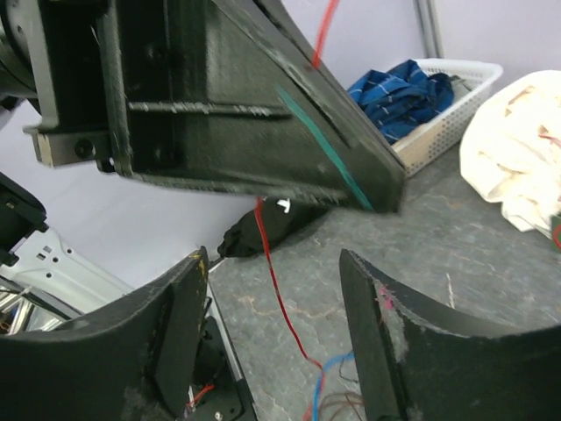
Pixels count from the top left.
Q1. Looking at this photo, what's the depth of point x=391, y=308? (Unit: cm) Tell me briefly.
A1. From the lens, point x=391, y=308 is about 8.6 cm away.

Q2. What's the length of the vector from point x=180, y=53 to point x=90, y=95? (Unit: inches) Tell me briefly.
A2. The distance from point x=180, y=53 to point x=90, y=95 is 1.3 in.

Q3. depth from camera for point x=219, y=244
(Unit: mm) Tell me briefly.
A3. Relative to the camera, point x=219, y=244 sits at a depth of 831 mm.

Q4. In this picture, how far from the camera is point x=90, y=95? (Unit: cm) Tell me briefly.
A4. In camera coordinates, point x=90, y=95 has a depth of 10.9 cm.

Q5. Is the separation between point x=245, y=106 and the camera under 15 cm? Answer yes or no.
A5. yes

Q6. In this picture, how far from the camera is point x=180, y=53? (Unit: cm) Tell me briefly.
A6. The range from the camera to point x=180, y=53 is 10.4 cm.

